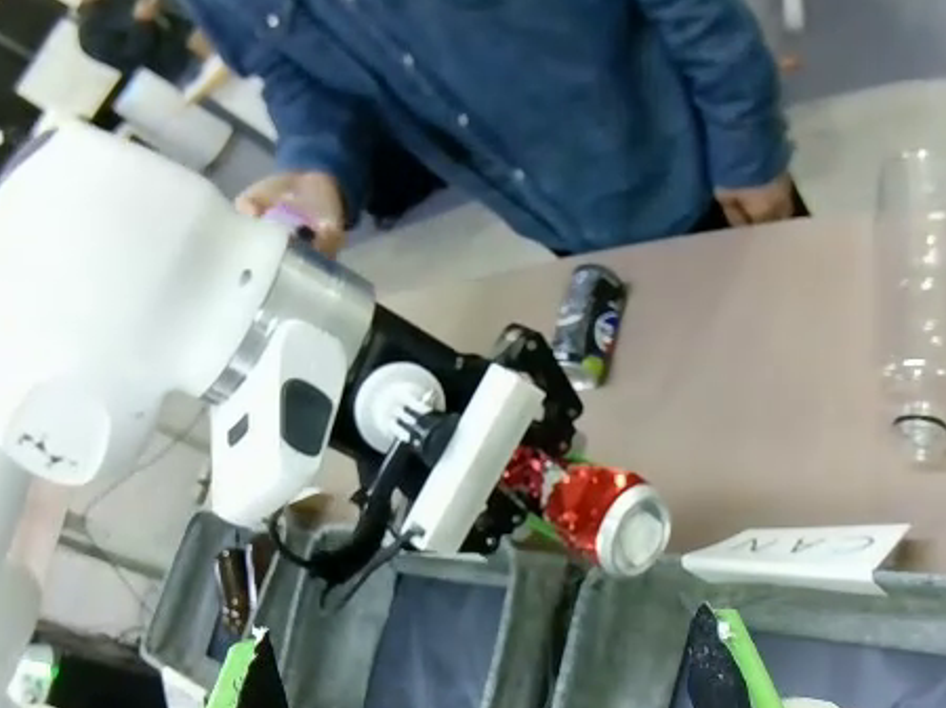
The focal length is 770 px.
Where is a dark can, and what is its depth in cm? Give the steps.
Position in the image: (595, 293)
Edges: (558, 320), (616, 334)
Apparent span = sqrt((616 - 558)^2 + (334 - 320)^2) = 60 px
Real span: about 5.6 cm
Depth = focal length * real span / apparent span = 770 * 5.6 / 60 = 71.9 cm
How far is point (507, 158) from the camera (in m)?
0.730
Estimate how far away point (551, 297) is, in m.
0.806
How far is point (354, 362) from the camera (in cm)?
33.7
